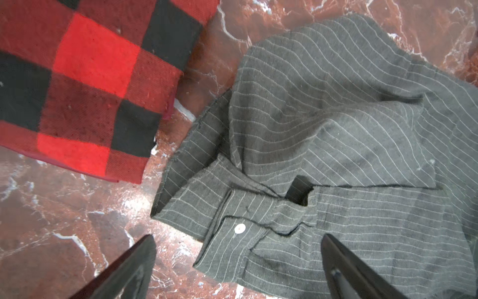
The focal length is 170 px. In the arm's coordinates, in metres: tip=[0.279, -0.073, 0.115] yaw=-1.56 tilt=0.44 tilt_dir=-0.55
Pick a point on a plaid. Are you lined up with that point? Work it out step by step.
Plaid: at (93, 59)
Where the gripper would land: (217, 196)
Error right in the image ≈ -0.085 m
Error up in the image ≈ 0.104 m
Image right, in the arm's axes = (cos(yaw), sin(yaw)) = (cos(-1.56), sin(-1.56)) = (0.011, -1.000)
Image up, in the arm's axes = (-sin(yaw), cos(yaw)) = (1.000, 0.011)
Move = error right × image right + error up × image up = -0.085 × (0.011, -1.000) + 0.104 × (1.000, 0.011) = (0.103, 0.086) m
Target = tip + move = (0.279, -0.073) + (0.103, 0.086) = (0.382, 0.013) m
Distance to move = √(0.103² + 0.086²) = 0.134 m
Lined up (within 0.02 m)? 0.134 ≥ 0.02, so no
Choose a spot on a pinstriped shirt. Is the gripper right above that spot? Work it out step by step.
Pinstriped shirt: at (336, 144)
Where the gripper would land: (217, 196)
Error right in the image ≈ 0.136 m
Error up in the image ≈ 0.045 m
Image right, in the arm's axes = (cos(yaw), sin(yaw)) = (cos(-1.56), sin(-1.56)) = (0.011, -1.000)
Image up, in the arm's axes = (-sin(yaw), cos(yaw)) = (1.000, 0.011)
Move = error right × image right + error up × image up = 0.136 × (0.011, -1.000) + 0.045 × (1.000, 0.011) = (0.046, -0.136) m
Target = tip + move = (0.279, -0.073) + (0.046, -0.136) = (0.325, -0.209) m
Distance to move = √(0.046² + (-0.136)²) = 0.144 m
Lined up (within 0.02 m)? 0.144 ≥ 0.02, so no
